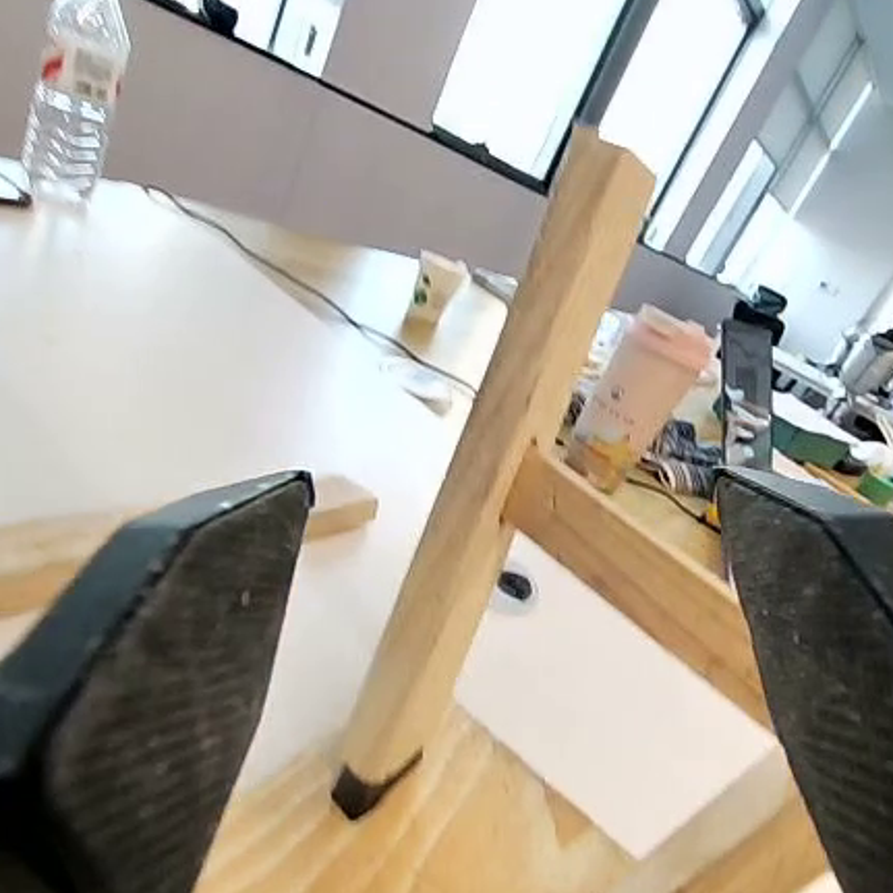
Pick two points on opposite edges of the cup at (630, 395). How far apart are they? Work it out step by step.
Actual size ≈ 7.3 cm
Opposite edges: (601, 377), (666, 418)
Size in pixels = √((666 - 601)² + (418 - 377)²) = 77 px
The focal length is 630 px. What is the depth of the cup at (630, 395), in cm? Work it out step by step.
Distance = focal length · actual size / size in pixels = 630 · 7.3 / 77 = 59.7 cm
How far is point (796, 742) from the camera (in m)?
0.08
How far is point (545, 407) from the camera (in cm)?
18.6
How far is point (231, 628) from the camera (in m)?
0.08
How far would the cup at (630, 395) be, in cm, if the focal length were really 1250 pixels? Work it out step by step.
Distance = focal length · actual size / size in pixels = 1250 · 7.3 / 77 = 118.5 cm
